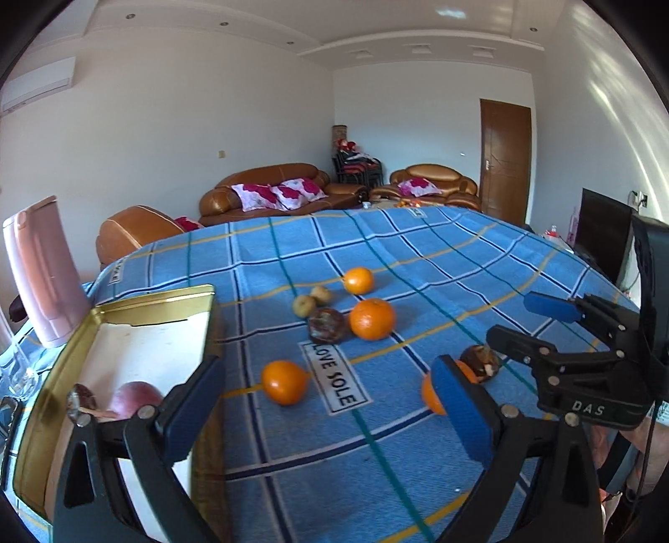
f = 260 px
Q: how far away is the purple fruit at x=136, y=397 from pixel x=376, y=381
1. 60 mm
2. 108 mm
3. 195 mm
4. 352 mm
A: 3
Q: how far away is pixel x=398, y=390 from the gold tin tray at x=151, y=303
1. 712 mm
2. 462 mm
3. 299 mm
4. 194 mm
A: 3
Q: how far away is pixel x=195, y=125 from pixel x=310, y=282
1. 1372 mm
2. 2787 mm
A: 2
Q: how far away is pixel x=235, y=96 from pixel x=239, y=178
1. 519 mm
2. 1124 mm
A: 2
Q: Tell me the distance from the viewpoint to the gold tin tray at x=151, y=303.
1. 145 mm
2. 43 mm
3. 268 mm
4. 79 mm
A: 3
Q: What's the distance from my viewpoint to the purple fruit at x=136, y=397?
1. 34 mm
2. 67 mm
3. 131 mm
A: 3
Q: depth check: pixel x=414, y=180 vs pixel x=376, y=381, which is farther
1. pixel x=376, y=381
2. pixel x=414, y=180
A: 2
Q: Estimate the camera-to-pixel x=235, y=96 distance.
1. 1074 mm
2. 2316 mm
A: 2
